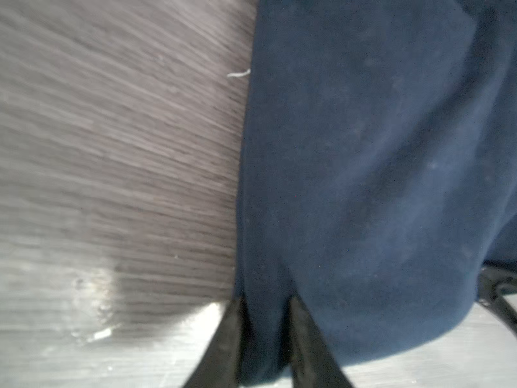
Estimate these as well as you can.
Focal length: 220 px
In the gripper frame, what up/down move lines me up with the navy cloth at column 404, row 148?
5.8 cm up
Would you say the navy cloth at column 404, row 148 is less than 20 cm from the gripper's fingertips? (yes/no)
yes
